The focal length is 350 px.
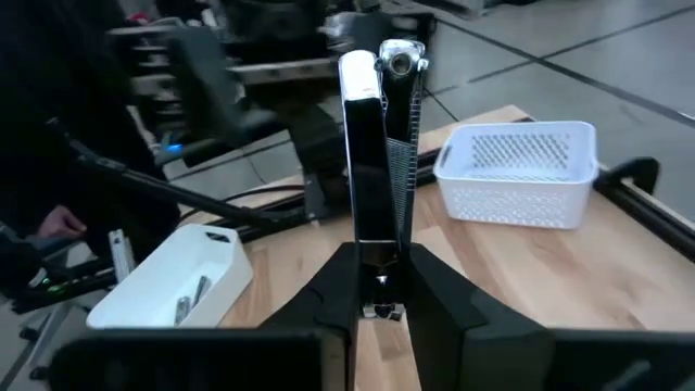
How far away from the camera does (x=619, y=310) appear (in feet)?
1.195

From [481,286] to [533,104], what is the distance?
2.376 meters

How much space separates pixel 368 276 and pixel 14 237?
79.6 centimetres

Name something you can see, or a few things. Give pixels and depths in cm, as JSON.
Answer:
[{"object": "white basket", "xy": [521, 186], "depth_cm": 43.8}]

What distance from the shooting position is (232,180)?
2340 millimetres

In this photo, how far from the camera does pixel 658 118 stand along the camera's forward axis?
193.8 centimetres

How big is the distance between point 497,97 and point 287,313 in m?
2.882

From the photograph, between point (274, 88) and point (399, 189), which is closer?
point (399, 189)

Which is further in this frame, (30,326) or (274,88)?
(30,326)

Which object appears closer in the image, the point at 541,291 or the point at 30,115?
the point at 541,291

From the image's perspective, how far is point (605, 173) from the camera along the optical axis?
487mm

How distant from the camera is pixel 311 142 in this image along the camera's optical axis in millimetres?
531

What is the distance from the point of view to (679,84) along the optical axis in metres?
2.138

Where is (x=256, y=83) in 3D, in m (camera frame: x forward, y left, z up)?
(0.212, 0.056, 0.069)

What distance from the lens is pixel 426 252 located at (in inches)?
3.86

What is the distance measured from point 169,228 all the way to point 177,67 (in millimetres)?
553

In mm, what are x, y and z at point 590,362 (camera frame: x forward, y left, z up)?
(36, -25, -17)

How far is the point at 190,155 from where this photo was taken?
89.2 centimetres
